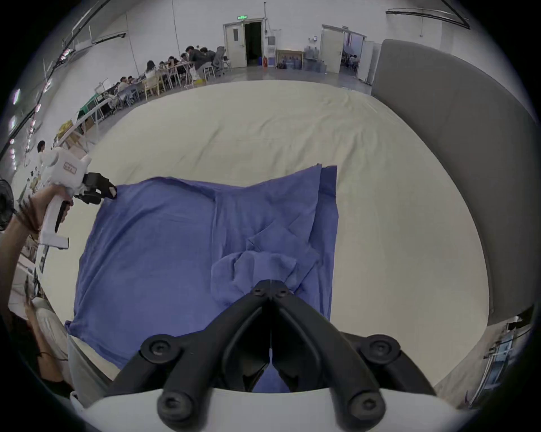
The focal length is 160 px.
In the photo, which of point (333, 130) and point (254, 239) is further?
point (333, 130)

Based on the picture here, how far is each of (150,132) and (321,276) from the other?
756 millimetres

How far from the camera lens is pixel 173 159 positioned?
0.351 m

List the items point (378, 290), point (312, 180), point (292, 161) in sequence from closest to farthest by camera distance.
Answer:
1. point (378, 290)
2. point (312, 180)
3. point (292, 161)

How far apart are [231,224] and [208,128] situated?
0.359m

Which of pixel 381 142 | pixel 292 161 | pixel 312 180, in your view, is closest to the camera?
pixel 312 180

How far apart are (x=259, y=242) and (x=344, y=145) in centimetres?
35.0

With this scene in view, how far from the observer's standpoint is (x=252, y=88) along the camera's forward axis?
686 mm

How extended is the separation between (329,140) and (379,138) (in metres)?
0.214

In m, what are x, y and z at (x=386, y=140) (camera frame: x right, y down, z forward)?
(0.395, -0.260, 0.413)

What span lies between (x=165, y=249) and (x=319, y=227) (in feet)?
0.825

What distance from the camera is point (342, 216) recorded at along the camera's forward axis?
259 millimetres

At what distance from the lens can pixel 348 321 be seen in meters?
0.172

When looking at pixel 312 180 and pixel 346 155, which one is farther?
pixel 346 155

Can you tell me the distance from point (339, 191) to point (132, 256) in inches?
16.16

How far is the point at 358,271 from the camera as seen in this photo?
0.684ft

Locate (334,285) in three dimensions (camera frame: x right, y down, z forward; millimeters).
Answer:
(90, 98, 200)

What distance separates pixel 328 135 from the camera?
1.303ft

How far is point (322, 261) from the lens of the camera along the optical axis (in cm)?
21.0

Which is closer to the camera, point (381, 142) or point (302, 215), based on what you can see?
point (302, 215)

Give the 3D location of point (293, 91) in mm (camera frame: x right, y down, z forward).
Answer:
(116, -629, 643)

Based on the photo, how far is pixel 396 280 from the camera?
7.69 inches

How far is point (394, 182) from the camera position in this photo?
30.7 cm
